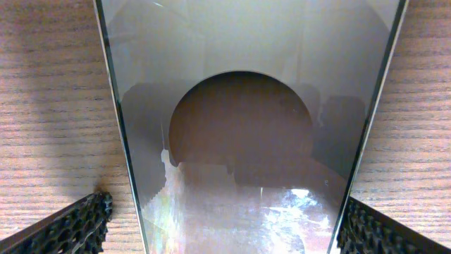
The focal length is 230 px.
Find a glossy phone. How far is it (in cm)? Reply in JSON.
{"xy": [239, 106], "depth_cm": 7.2}
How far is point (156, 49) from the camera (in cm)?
6.6
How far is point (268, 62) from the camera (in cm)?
6.6
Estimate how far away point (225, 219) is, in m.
0.092
